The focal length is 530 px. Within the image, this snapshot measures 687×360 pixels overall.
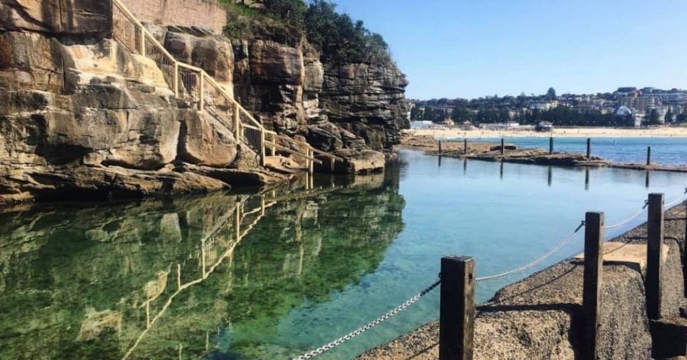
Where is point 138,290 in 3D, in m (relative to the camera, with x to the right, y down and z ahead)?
(-3.17, 1.71, 8.16)

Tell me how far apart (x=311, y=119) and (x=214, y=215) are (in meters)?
18.1

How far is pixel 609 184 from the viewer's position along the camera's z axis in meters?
23.9

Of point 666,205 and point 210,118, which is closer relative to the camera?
point 666,205

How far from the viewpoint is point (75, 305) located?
292 inches

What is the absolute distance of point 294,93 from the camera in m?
28.3

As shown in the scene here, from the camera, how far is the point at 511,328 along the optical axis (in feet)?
16.7

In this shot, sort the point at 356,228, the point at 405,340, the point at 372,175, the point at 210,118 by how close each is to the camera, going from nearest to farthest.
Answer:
the point at 405,340 < the point at 356,228 < the point at 210,118 < the point at 372,175

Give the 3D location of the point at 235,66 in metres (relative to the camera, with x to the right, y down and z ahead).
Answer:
(-5.43, -5.70, 26.45)

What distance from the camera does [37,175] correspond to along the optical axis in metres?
15.9

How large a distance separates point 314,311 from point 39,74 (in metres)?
12.6

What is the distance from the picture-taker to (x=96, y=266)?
31.4 feet

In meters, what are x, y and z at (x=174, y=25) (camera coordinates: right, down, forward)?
(-7.59, -6.89, 23.64)

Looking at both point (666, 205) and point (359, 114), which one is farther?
point (359, 114)

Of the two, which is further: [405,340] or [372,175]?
[372,175]

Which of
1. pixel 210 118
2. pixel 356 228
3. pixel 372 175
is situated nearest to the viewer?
pixel 356 228

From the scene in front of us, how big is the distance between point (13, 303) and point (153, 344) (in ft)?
9.42

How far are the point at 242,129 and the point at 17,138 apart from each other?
857cm

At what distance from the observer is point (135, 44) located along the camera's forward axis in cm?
1838

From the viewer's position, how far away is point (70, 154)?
16.3 metres

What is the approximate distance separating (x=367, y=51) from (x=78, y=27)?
81.9 feet

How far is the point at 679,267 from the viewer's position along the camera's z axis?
8.95 m

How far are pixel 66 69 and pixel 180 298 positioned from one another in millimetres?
11174
